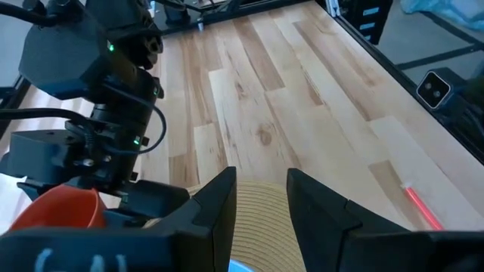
In the gripper's frame, the red stick at (x=420, y=208) sits relative to its pointing line, up or down, at 12.4 centimeters down.
Looking down the gripper's axis, the fingertips are behind the red stick at (x=420, y=208) by 15.2 centimeters.
For alignment with the red stick at (x=420, y=208), the direction of travel is right.
